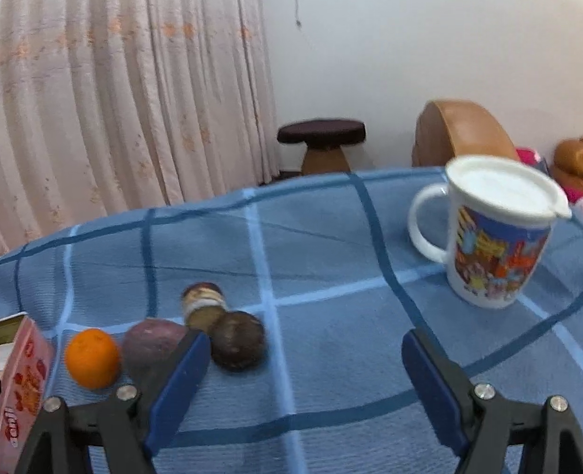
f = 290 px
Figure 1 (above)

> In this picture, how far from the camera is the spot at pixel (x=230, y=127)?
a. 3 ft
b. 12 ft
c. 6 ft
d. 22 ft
c. 6 ft
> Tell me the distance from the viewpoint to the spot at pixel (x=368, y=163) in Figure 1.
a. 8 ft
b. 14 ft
a. 8 ft
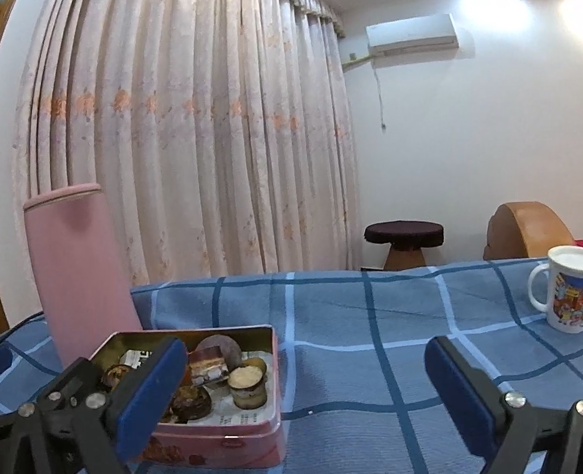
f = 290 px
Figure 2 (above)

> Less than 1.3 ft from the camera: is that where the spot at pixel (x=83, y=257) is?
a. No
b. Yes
b. Yes
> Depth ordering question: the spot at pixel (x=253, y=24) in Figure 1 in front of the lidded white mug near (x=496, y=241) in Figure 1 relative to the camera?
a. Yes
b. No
b. No
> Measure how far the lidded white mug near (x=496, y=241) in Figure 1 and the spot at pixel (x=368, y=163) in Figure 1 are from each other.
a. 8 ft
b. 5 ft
a. 8 ft
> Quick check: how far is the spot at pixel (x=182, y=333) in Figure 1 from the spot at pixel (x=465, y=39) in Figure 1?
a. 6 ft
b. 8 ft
b. 8 ft
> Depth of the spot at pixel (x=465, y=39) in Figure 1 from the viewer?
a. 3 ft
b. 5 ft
b. 5 ft
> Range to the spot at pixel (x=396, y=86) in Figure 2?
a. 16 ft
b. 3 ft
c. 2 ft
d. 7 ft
d. 7 ft
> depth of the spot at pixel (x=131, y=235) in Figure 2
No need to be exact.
3 ft
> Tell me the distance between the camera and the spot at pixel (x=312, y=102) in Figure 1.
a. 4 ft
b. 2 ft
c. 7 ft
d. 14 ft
c. 7 ft
